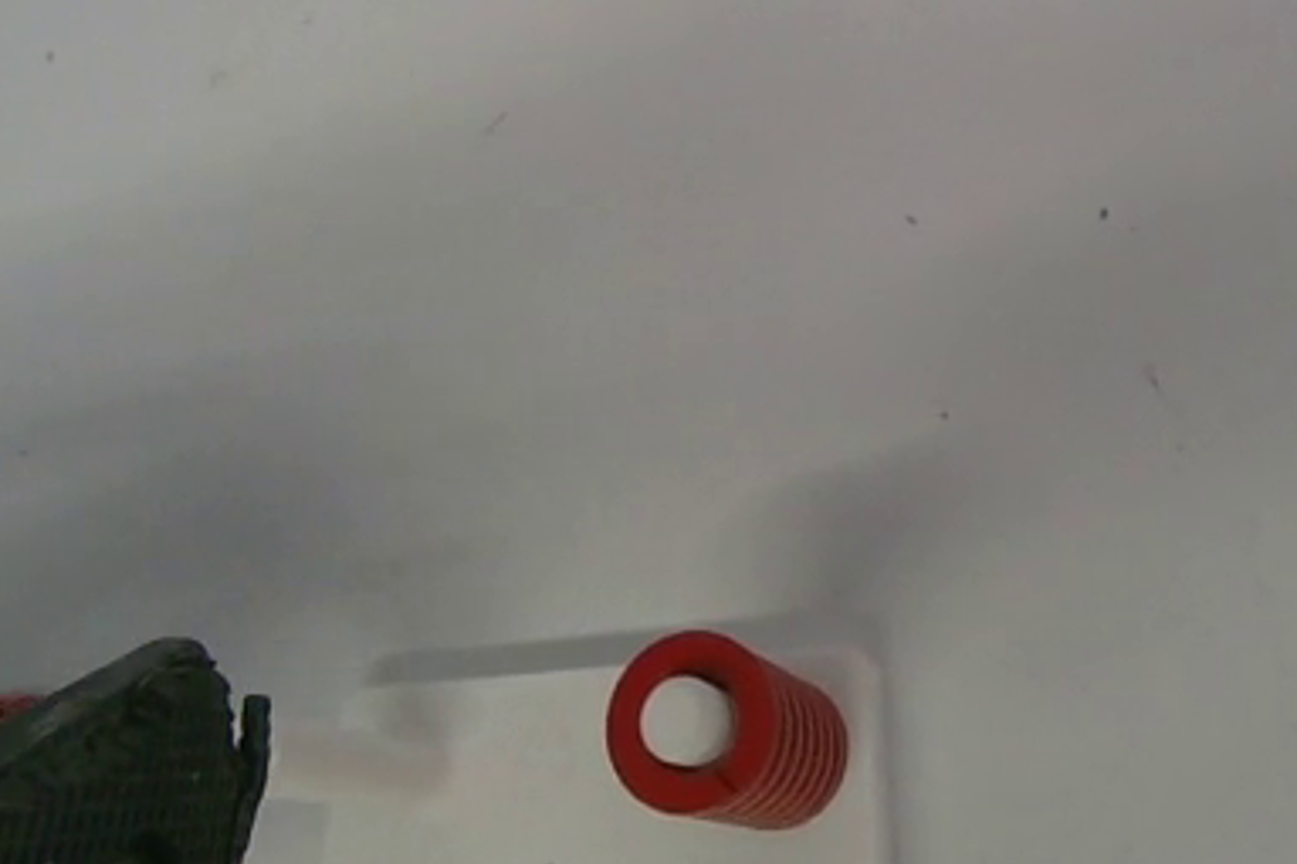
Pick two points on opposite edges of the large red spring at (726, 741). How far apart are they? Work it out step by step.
Real span ≈ 2.8 cm
Opposite edges: (714, 818), (741, 647)
Apparent span = sqrt((741 - 714)^2 + (818 - 647)^2) = 173 px
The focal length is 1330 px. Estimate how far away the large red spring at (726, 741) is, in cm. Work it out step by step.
Distance = focal length * real span / apparent span = 1330 * 2.8 / 173 = 21.5 cm
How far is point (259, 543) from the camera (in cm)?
33.4
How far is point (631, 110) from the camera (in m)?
0.366
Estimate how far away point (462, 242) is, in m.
0.360
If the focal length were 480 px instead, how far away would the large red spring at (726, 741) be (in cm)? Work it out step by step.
Distance = focal length * real span / apparent span = 480 * 2.8 / 173 = 7.8 cm
